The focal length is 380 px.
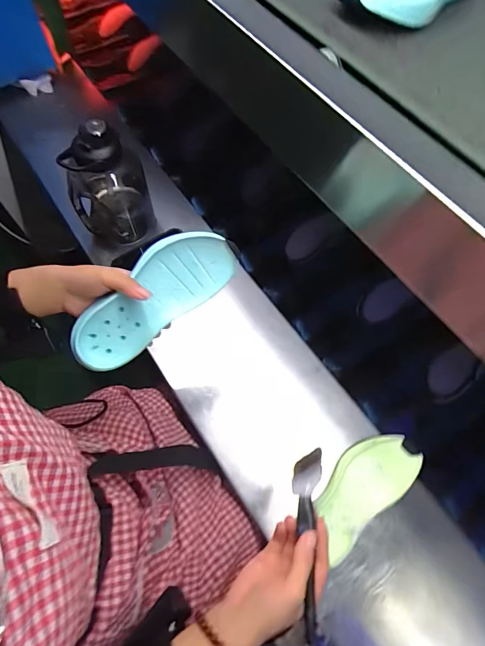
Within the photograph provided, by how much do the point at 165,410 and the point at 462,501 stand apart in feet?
1.729

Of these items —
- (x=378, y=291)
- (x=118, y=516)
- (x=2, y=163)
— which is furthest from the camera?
(x=2, y=163)

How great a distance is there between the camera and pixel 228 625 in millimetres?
345

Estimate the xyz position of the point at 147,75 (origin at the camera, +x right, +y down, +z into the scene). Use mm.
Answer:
(-284, -738, 1134)

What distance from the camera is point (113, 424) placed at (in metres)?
0.582

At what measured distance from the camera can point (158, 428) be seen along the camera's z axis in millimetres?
623

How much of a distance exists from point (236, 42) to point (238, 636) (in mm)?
625

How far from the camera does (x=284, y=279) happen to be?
83.6 cm

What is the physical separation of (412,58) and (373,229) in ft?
0.896

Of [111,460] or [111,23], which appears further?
[111,23]

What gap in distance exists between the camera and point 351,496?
0.557 metres

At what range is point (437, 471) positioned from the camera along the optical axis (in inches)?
25.82

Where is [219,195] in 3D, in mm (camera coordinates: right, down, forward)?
(-55, -306, 912)

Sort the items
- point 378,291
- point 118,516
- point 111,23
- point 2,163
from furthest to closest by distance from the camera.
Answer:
point 111,23 > point 2,163 > point 378,291 > point 118,516

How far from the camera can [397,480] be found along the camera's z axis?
1.832ft

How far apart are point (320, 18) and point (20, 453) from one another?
0.513 meters

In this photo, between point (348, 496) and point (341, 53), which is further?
point (348, 496)

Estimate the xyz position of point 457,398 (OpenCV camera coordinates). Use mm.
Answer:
(378, 133, 667)

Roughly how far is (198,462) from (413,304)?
479mm

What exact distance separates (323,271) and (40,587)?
0.694 metres

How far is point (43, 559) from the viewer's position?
10.04 inches

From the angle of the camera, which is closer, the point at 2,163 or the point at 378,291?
the point at 378,291

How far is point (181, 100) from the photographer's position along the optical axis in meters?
0.968
